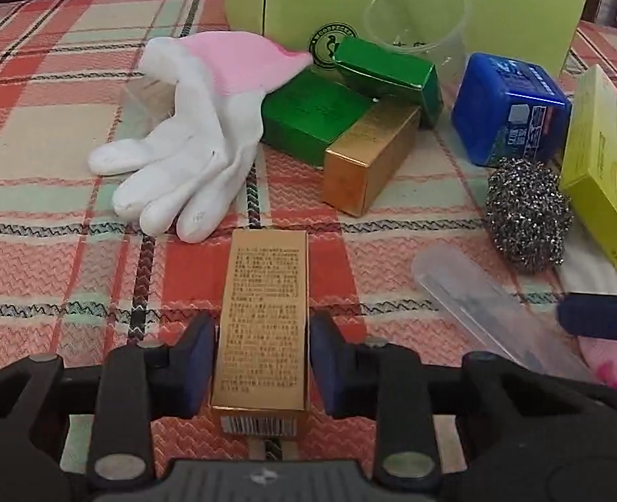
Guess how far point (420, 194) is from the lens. Roughly 26.0 centimetres.
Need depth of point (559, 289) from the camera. Somewhere near 21.9 centimetres.
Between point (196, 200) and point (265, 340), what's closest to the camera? Point (265, 340).
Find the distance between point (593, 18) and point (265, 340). Looks like 69.9 centimetres.
